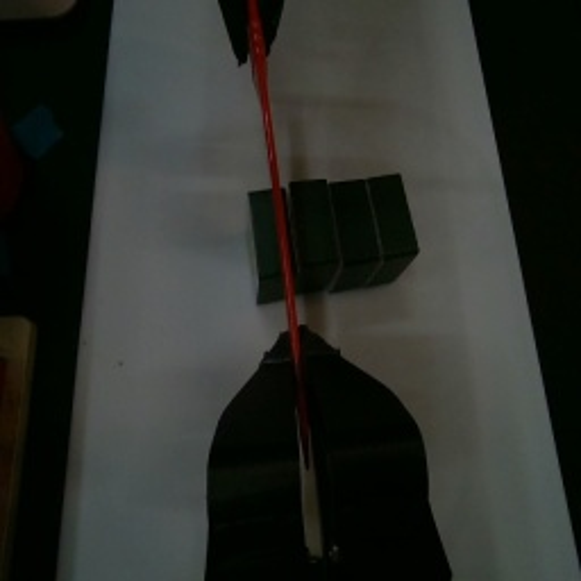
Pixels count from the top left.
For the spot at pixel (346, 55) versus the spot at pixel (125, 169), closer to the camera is the spot at pixel (125, 169).
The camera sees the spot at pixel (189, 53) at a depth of 21.7 cm.
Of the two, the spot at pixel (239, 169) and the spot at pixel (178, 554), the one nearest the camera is the spot at pixel (178, 554).
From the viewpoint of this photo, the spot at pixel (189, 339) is 18.0 cm away.
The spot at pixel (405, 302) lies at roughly 19.6 cm from the camera.
